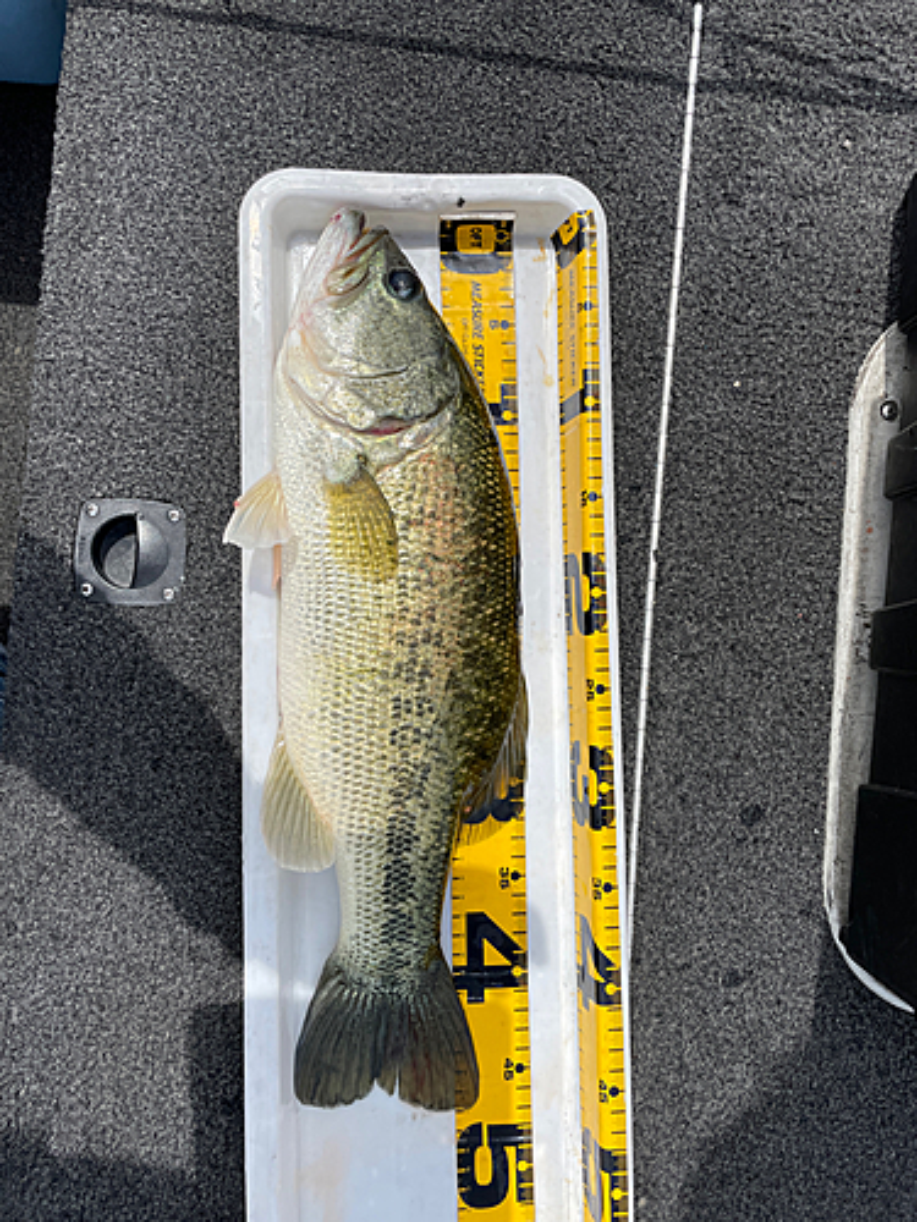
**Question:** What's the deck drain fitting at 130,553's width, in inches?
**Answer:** 2.5 in

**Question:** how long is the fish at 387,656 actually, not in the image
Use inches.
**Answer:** 17.8 in

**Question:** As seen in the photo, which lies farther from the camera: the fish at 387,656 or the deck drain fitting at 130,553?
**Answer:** the deck drain fitting

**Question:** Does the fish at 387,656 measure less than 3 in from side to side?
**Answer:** no

